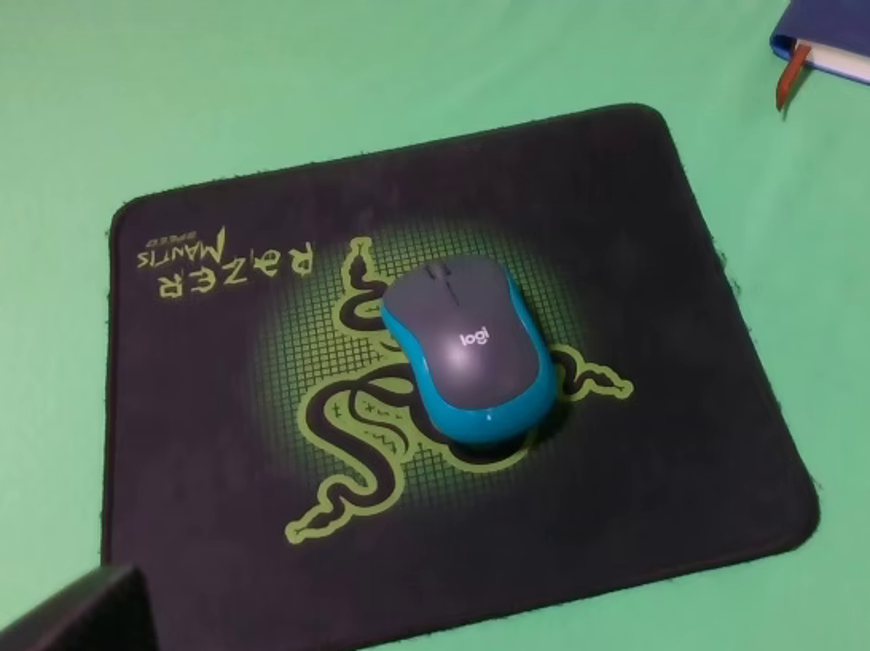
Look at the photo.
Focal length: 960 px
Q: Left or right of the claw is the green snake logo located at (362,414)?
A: left
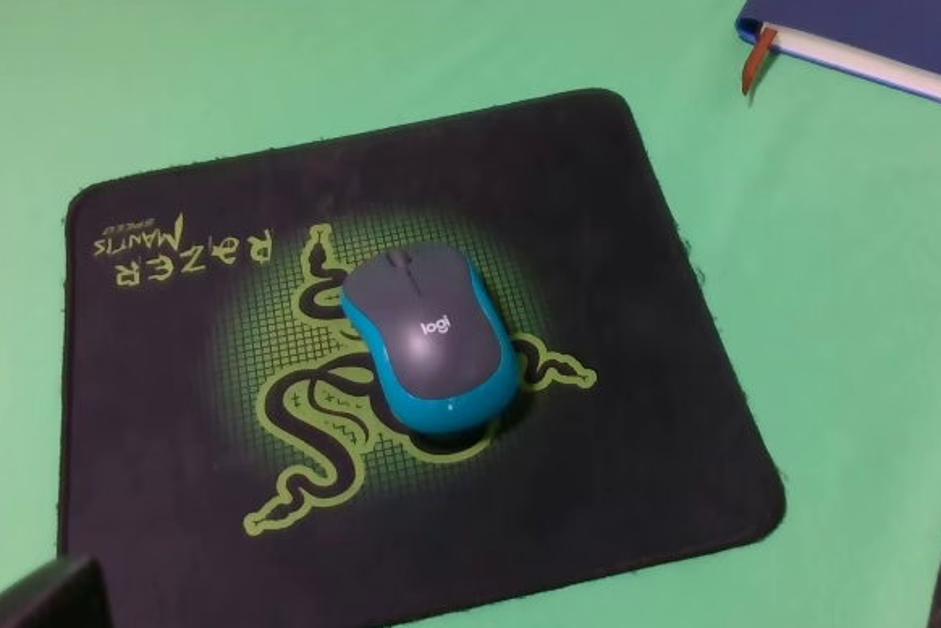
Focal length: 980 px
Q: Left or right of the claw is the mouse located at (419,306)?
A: left
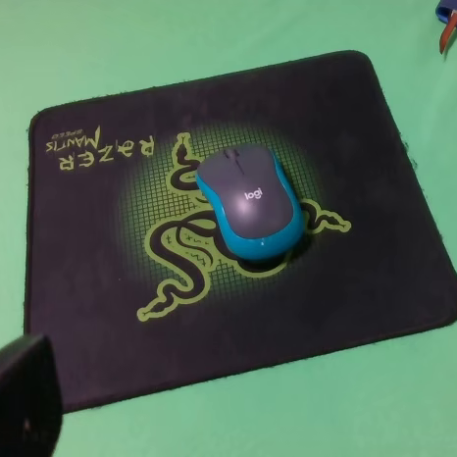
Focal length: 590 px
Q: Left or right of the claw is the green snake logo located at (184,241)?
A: left
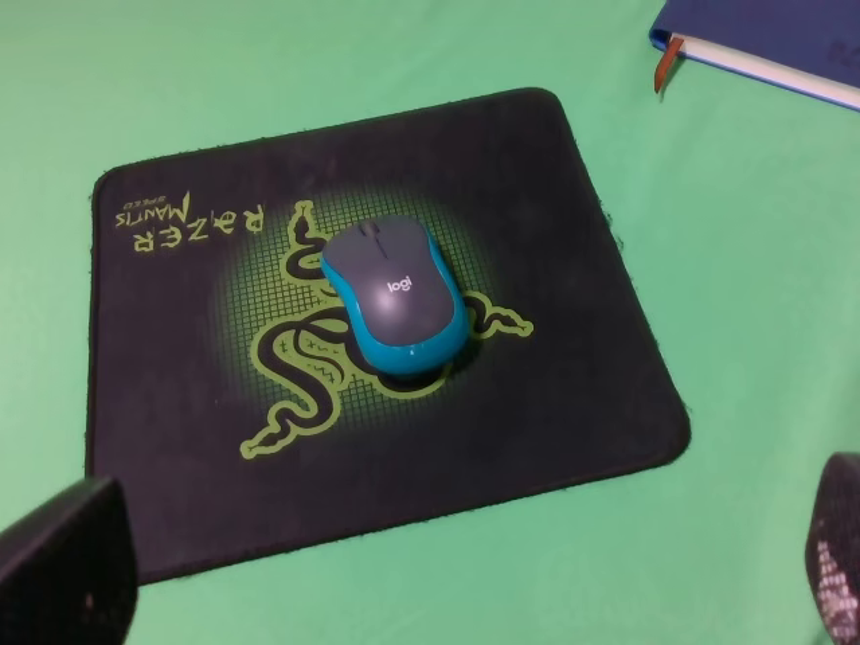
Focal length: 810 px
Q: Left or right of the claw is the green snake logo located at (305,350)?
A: left
